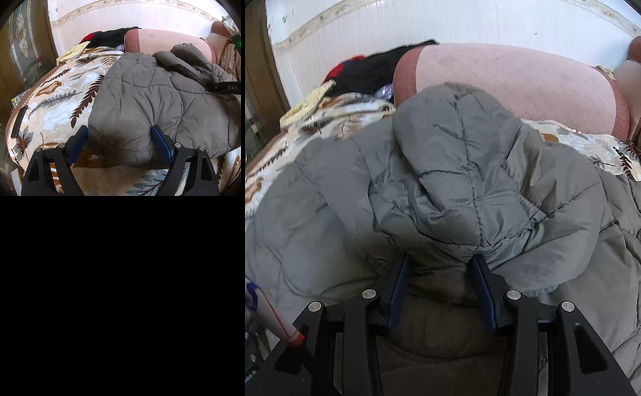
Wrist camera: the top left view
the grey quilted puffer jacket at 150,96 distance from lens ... 5 in
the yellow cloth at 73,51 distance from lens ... 25 in
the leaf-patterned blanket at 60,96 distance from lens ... 11 in
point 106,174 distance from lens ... 4 in
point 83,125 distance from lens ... 4 in
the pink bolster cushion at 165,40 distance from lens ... 19 in
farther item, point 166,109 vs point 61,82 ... Point 61,82
